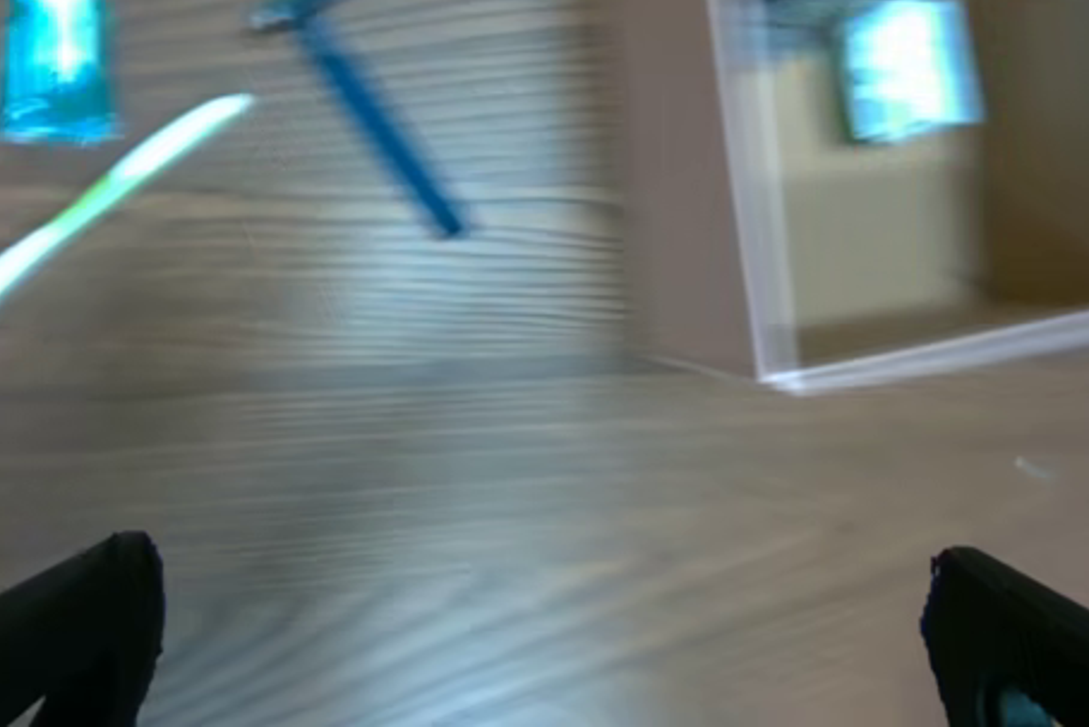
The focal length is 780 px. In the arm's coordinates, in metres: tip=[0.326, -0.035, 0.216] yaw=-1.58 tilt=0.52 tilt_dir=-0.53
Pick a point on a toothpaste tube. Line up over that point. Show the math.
Toothpaste tube: pixel (58, 104)
Going straight down, the gripper lands at: (393, 371)
Gap right in the image ≈ -0.119 m
Gap up in the image ≈ 0.098 m
Image right, in the arm's axes = (cos(yaw), sin(yaw)) = (cos(-1.58), sin(-1.58)) = (-0.009, -1.000)
Image up, in the arm's axes = (-sin(yaw), cos(yaw)) = (1.000, -0.009)
Move = gap right × image right + gap up × image up = -0.119 × (-0.009, -1.000) + 0.098 × (1.000, -0.009) = (0.099, 0.118) m
Goal = tip + move = (0.326, -0.035) + (0.099, 0.118) = (0.425, 0.083) m
Length of the move = √(0.099² + 0.118²) = 0.154 m
Lined up already (within 0.02 m)? 0.154 ≥ 0.02, so no
